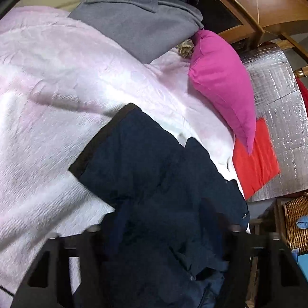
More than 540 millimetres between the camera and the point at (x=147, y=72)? No
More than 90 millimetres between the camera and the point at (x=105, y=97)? Yes
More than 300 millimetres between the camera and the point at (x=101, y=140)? No
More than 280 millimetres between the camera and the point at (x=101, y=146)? No
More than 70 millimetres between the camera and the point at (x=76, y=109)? Yes
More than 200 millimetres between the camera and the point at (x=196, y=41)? Yes
